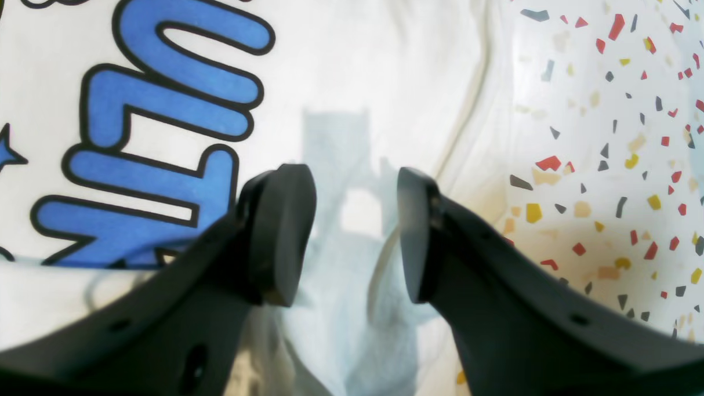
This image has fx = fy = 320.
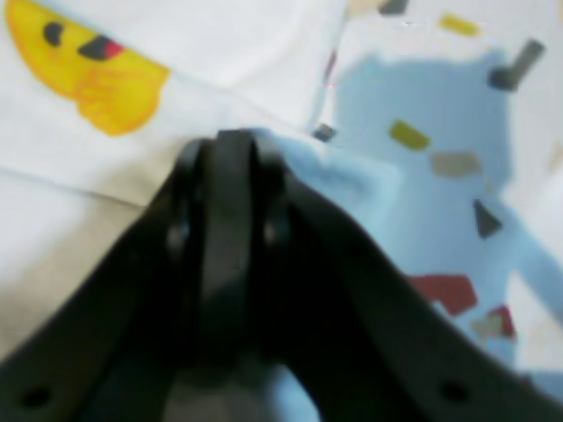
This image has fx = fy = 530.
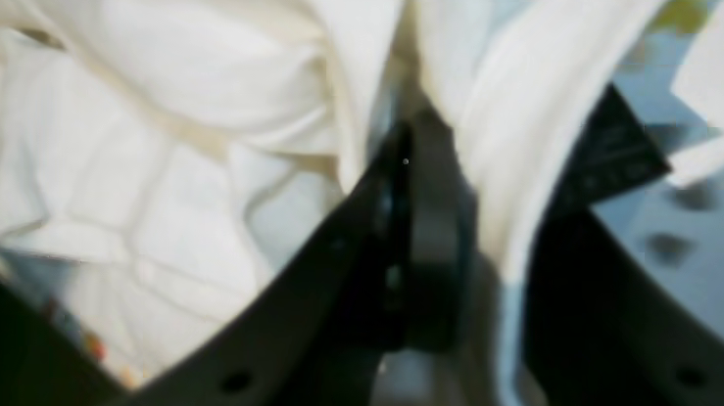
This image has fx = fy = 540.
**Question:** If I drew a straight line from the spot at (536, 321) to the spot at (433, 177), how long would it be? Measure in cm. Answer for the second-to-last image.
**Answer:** 4.1 cm

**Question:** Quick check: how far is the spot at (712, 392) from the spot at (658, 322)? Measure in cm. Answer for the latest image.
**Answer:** 1.1 cm

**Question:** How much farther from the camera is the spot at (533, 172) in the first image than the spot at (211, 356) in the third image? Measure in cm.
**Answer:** 13.9 cm

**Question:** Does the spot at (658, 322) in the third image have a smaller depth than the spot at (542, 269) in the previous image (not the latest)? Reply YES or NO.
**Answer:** YES

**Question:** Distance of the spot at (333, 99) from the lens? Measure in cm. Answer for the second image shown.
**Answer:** 13.0 cm

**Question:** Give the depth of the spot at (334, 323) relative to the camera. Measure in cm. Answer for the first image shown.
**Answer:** 17.8 cm

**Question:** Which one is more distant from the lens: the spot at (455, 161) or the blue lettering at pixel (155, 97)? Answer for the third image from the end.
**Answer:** the spot at (455, 161)

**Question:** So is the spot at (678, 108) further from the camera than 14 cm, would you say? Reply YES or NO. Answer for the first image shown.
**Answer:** YES

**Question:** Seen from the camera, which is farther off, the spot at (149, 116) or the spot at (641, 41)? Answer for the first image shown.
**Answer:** the spot at (641, 41)

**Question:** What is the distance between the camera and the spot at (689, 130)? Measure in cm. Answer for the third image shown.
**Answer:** 9.5 cm

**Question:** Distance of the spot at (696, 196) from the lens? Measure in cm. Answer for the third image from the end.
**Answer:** 23.2 cm

